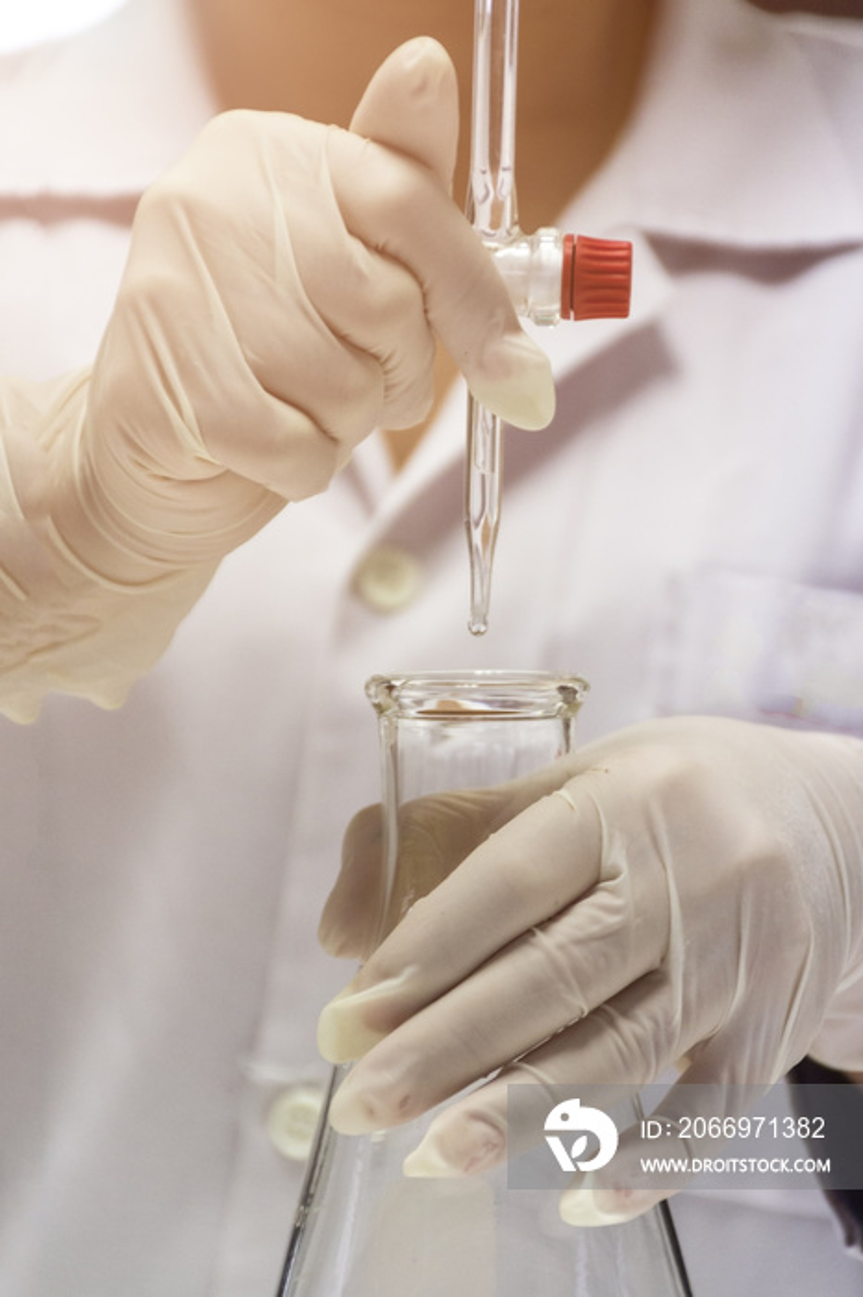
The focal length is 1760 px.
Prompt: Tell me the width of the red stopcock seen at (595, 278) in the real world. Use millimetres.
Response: I'd put it at 18 millimetres.

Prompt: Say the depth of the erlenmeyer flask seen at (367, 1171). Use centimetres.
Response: 34.3 centimetres.

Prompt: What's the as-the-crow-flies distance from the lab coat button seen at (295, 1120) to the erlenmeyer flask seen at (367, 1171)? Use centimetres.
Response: They're about 16.0 centimetres apart.

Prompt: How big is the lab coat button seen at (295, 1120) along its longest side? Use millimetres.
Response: Somewhere around 21 millimetres.

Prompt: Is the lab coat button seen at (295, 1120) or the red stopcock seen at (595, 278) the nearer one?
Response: The red stopcock sits closer.

